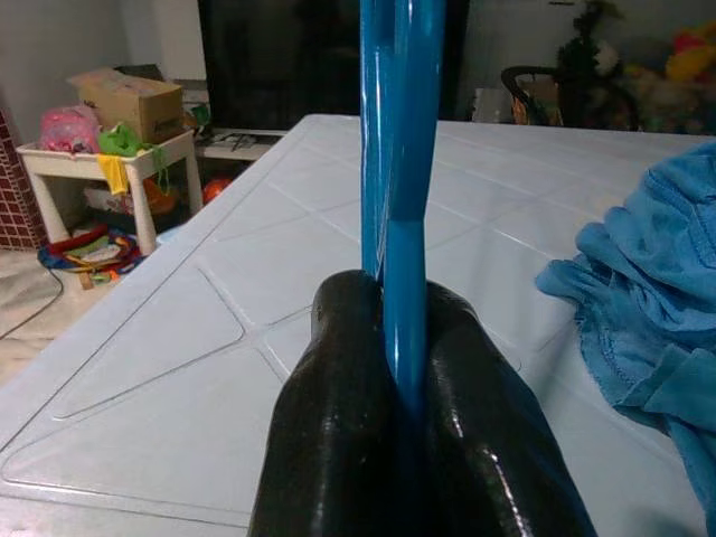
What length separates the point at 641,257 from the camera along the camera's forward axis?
0.731 feet

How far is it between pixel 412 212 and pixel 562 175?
523 millimetres

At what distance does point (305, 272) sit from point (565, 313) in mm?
163

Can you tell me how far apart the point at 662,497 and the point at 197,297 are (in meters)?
0.240

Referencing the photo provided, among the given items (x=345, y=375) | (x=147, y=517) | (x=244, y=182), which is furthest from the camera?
(x=244, y=182)

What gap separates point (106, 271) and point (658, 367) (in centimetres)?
180.9

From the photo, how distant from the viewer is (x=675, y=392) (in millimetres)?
186

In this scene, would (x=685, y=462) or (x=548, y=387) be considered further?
(x=548, y=387)

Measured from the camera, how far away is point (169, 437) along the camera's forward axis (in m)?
0.178

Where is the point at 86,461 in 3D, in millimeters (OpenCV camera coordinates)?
(-101, 72, 166)

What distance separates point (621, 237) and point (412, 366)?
225mm

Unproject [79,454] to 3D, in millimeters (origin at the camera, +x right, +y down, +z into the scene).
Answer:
(-105, 70, 168)

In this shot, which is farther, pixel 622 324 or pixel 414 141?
pixel 622 324

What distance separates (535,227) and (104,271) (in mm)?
1671

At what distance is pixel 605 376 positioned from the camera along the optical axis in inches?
8.55

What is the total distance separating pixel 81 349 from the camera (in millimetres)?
219

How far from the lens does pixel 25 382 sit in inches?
7.76

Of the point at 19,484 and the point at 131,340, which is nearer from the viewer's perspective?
the point at 19,484

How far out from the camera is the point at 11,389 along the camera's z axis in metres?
0.192

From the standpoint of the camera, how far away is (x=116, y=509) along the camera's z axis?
0.494 feet

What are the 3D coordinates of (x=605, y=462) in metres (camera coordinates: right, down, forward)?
(0.096, 0.078, 0.180)

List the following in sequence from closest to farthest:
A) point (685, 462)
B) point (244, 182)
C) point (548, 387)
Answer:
point (685, 462) < point (548, 387) < point (244, 182)

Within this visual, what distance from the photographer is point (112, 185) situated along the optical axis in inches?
63.85
